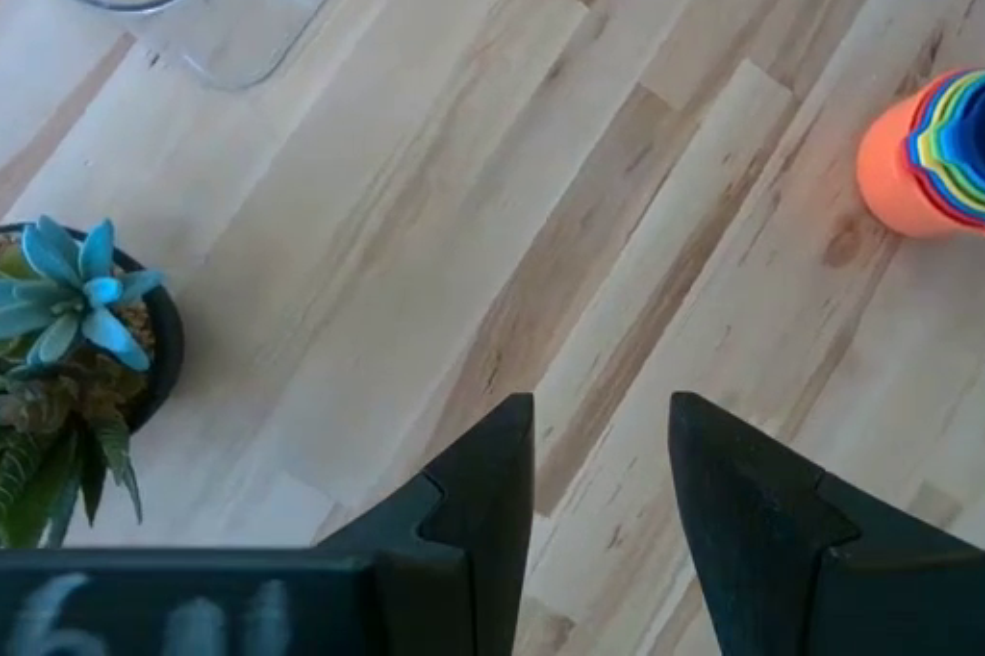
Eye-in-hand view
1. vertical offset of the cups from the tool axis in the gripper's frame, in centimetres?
up 3.0
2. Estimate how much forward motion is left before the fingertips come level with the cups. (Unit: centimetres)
21.1
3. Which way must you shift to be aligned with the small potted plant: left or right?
left
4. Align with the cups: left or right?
right
